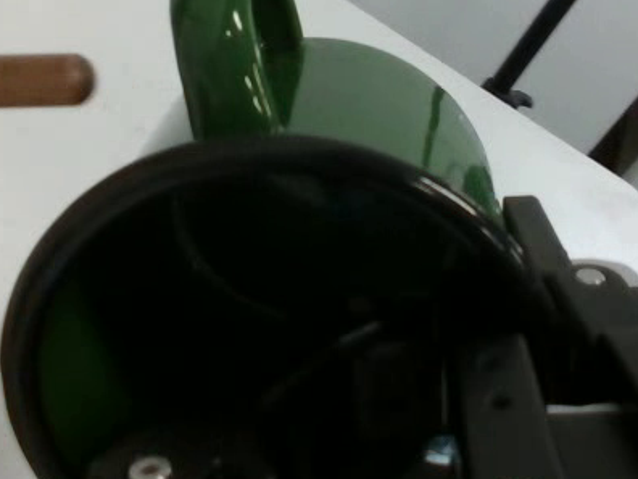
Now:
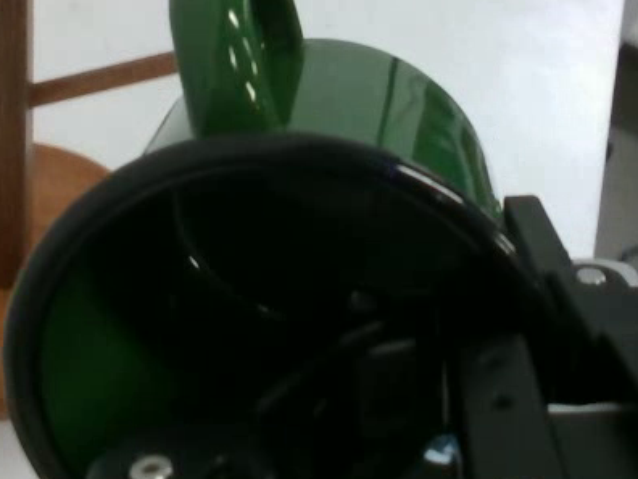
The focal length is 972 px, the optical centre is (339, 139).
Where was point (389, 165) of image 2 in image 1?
moved
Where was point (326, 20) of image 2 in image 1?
hidden
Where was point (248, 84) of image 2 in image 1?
moved
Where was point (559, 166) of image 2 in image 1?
hidden
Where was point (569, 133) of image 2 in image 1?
hidden
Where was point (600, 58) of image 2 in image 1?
hidden
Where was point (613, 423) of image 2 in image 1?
on the gripper
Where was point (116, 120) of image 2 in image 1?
out of view
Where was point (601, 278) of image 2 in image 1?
on the gripper
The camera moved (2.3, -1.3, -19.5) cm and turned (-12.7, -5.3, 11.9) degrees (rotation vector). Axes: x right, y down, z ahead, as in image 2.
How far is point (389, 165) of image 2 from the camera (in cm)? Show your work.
Same point in image 1: it moved, so can't triangulate
Depth ~ 13.9 cm
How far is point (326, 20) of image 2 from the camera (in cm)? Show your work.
Same point in image 1: hidden, so can't triangulate
Depth ~ 66.5 cm
